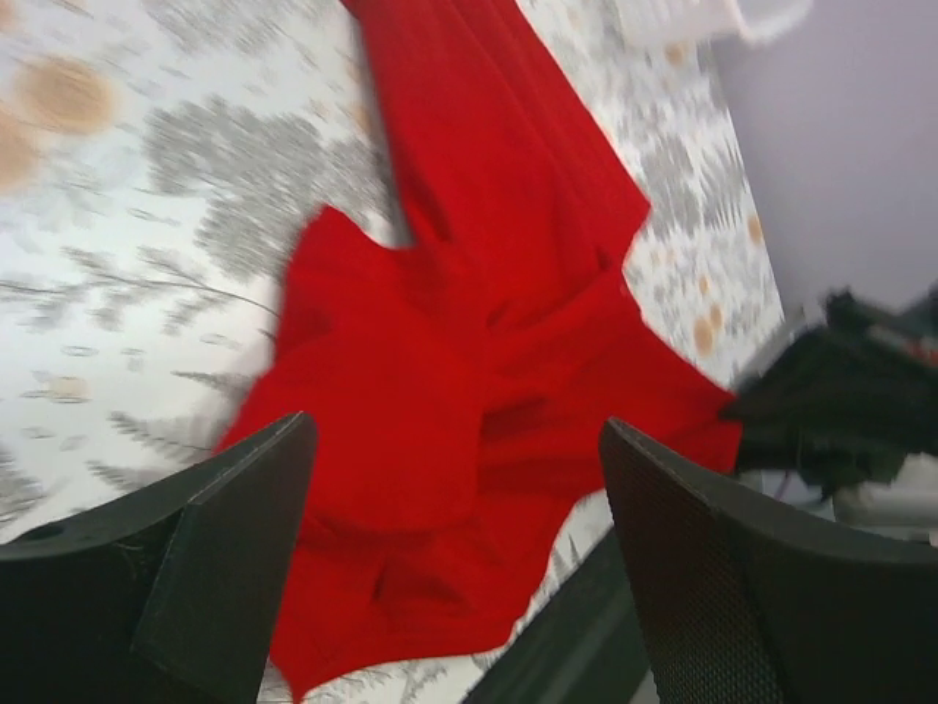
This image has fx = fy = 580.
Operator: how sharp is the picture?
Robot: it's fairly soft and a bit blurry overall.
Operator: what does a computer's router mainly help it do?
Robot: connect to a network
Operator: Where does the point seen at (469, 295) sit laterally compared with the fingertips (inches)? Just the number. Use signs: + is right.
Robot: 0.3
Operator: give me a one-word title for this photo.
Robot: fabric
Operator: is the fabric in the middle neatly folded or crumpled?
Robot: it's crumpled and spread out unevenly.
